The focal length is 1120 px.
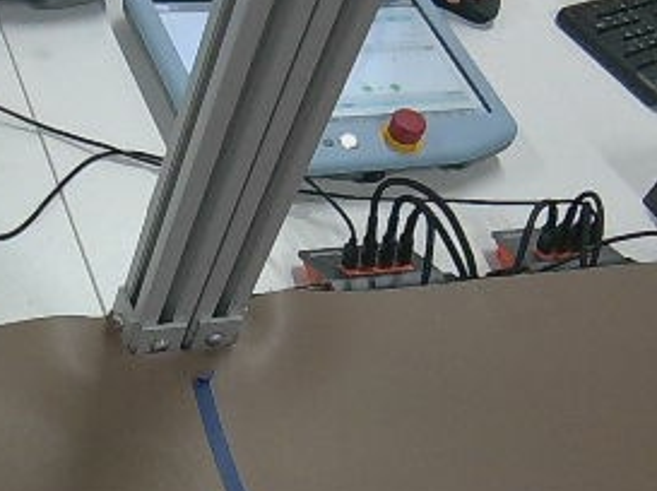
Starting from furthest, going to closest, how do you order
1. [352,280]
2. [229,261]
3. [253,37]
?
1. [352,280]
2. [229,261]
3. [253,37]

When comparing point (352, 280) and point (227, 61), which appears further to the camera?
point (352, 280)

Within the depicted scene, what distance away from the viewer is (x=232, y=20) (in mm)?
460

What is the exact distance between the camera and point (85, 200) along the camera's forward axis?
0.816m

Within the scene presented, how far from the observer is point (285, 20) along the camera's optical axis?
1.520 ft

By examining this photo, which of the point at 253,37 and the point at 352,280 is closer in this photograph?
the point at 253,37

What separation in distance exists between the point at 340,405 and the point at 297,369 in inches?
1.26

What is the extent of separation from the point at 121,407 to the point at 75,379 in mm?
29

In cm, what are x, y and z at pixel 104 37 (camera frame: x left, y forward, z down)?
(18.9, 95.3, -17.5)

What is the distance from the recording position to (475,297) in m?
0.724

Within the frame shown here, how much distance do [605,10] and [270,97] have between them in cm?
80.6

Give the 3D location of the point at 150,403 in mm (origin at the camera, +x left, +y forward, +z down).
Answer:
(93, 579, 83)

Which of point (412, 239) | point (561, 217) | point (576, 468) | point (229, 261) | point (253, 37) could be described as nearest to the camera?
point (253, 37)

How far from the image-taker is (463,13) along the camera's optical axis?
115.3 centimetres

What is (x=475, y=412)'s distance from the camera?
65.6 centimetres

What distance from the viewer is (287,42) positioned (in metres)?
0.470

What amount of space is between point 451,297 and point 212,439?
20.6cm

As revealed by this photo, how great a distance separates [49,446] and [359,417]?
177 mm

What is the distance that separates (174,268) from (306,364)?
0.386 feet

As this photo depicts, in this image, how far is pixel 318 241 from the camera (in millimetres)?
862

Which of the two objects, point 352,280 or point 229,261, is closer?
point 229,261

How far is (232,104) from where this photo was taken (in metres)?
0.483

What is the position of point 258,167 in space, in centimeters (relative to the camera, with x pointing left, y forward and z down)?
(3.2, 52.3, -3.6)
